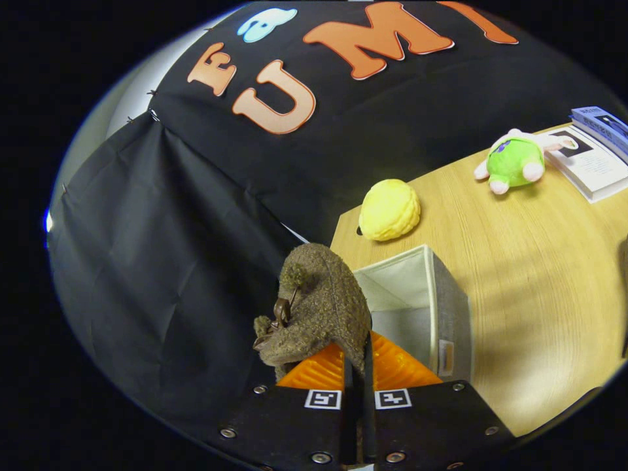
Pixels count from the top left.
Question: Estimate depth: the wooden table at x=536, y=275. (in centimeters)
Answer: 18.3 cm

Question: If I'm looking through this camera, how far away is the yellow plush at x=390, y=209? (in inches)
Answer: 17.4 in

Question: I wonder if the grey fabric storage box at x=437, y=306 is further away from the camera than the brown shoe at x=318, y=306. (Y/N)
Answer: Y

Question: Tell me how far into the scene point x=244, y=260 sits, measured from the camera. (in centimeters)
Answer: 85.7 cm

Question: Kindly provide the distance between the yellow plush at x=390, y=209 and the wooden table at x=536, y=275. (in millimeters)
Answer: 333 mm

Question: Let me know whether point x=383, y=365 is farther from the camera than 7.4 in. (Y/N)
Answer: N

